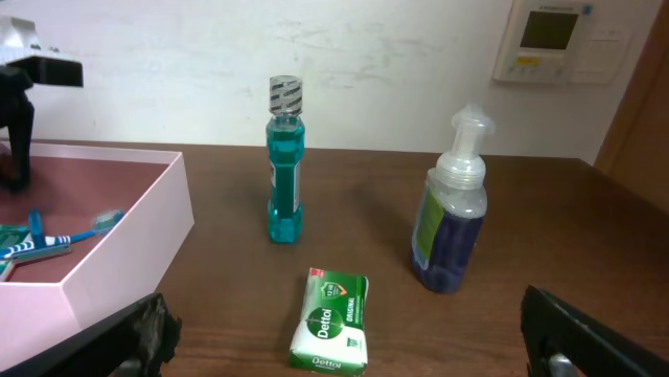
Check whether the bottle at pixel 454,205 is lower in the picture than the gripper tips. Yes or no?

no

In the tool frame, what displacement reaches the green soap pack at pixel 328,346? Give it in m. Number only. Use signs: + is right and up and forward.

-0.003, -0.133, 0.102

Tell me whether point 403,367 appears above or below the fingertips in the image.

below

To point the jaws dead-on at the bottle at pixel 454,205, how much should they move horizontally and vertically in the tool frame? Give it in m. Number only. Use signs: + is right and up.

0.105, -0.066

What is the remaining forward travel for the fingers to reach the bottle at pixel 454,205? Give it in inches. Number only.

7.5

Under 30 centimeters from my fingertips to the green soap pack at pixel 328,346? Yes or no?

yes

